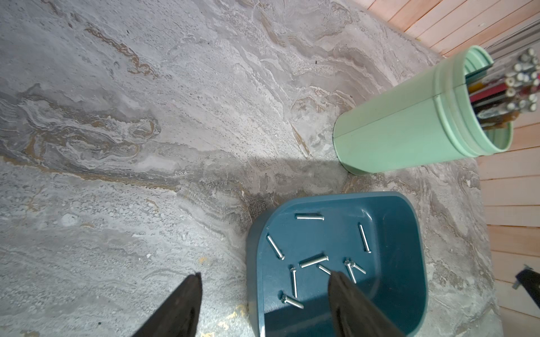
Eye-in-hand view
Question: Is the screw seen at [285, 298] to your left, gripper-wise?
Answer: no

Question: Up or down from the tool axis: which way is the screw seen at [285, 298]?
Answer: down

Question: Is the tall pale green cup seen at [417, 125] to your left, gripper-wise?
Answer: no

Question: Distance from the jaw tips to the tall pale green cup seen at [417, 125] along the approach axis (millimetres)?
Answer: ~130 mm

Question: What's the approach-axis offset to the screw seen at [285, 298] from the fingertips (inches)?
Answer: ~3.0 in

